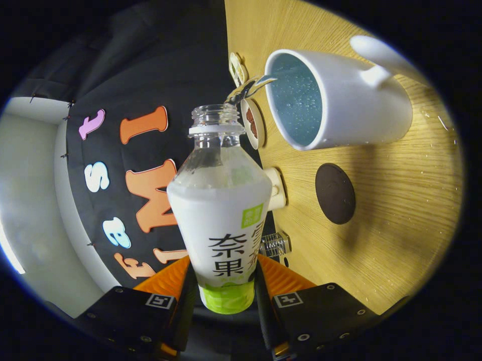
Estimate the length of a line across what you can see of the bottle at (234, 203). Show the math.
Actual span ≈ 5.4 cm
Edge pixels: (177, 223), (271, 192)
Span in the image = √((271 - 177)² + (223 - 192)²) = 99 px
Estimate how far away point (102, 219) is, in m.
0.774
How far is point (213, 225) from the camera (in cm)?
7.8
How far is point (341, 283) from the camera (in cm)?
21.1
